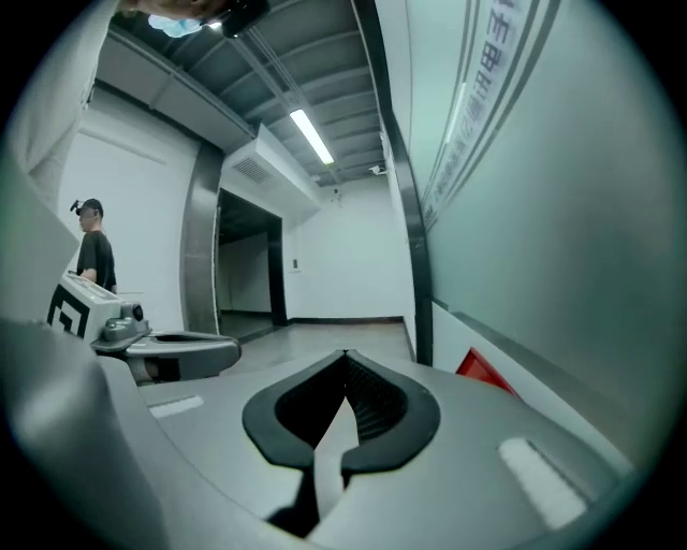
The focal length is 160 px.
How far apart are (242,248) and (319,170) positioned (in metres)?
2.714

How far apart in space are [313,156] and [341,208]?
115.5 centimetres

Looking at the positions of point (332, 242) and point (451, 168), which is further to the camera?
point (332, 242)

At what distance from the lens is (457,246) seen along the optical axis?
50.9 cm

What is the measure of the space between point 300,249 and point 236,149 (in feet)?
7.197

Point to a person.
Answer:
(94,252)

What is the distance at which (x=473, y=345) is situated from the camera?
411mm

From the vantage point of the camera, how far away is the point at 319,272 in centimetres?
327.4

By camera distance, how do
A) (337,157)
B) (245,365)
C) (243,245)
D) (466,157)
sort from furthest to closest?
(243,245), (337,157), (245,365), (466,157)

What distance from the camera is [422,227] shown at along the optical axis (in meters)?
0.987

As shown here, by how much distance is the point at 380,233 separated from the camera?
9.742 ft

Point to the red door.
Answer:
(485,372)

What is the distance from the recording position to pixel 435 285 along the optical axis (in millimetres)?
874

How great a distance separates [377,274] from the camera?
2.952 m

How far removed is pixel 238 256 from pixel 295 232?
1742 mm

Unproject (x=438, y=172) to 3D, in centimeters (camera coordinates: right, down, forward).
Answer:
(37.0, -39.8, 53.8)

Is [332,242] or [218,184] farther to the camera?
[332,242]

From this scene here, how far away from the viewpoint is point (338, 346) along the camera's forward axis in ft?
6.594

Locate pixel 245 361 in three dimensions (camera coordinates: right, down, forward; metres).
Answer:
(-1.144, 1.022, 1.515)
